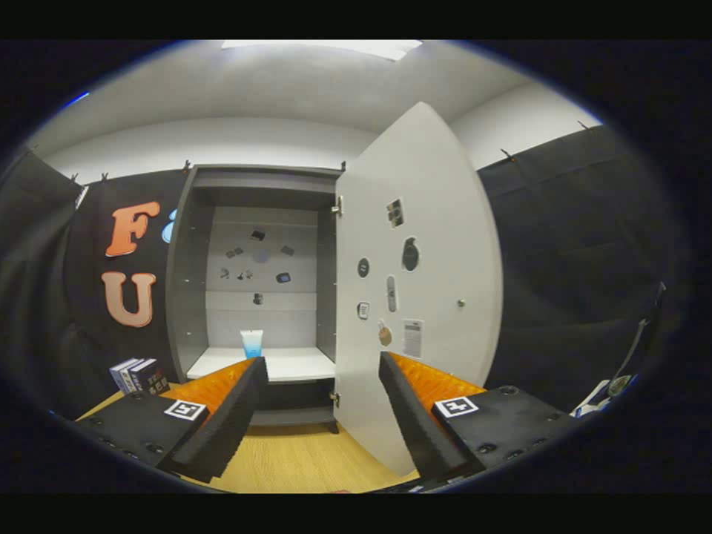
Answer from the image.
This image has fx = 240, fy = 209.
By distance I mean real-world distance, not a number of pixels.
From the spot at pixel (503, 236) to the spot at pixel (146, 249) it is 158.5 cm.
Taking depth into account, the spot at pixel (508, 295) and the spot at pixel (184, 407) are 112.6 cm apart.
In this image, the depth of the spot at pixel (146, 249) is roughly 76.6 cm.
